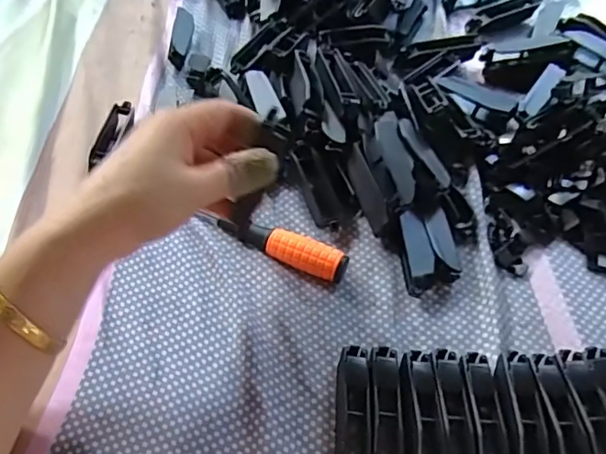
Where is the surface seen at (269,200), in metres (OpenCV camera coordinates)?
(-0.026, -0.019, 0.403)

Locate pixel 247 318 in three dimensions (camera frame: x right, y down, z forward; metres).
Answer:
(-0.036, 0.060, 0.338)

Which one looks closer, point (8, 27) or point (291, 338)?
point (291, 338)

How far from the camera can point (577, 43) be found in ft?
1.754

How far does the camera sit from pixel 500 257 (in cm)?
38.3

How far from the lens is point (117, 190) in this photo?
0.811 feet

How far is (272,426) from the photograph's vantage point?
0.968ft

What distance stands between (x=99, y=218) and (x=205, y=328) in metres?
0.120

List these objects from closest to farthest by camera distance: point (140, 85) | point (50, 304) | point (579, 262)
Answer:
1. point (50, 304)
2. point (579, 262)
3. point (140, 85)

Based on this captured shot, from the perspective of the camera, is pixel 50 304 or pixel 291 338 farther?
pixel 291 338

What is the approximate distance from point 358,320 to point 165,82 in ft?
0.924

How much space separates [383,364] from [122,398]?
0.158 metres

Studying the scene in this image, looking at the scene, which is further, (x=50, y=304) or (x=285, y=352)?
(x=285, y=352)

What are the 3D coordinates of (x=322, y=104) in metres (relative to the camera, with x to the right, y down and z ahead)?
(0.013, -0.090, 0.412)

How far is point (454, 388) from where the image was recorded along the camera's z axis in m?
0.309

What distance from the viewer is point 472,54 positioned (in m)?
0.512

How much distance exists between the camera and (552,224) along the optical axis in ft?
1.327

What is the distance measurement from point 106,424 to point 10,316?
3.62 inches

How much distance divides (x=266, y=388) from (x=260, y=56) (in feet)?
0.899

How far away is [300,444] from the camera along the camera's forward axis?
0.967 ft

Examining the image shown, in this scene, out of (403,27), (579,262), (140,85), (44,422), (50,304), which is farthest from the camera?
(403,27)

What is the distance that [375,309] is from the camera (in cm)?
35.5

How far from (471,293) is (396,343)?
66mm
